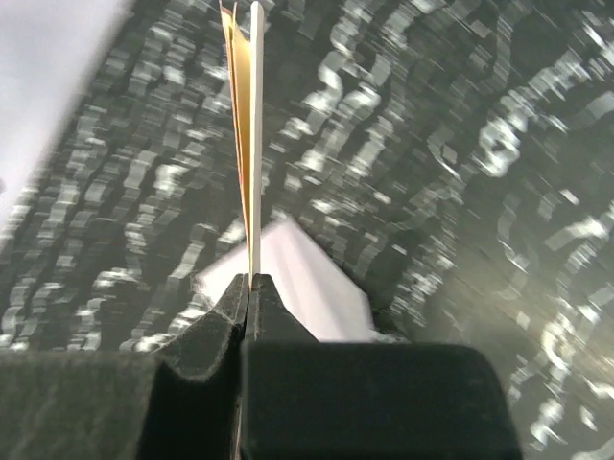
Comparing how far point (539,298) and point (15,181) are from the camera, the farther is point (15,181).
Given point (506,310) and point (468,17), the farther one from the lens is point (468,17).
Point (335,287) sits 371 mm from the camera.
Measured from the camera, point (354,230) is 376 mm away.
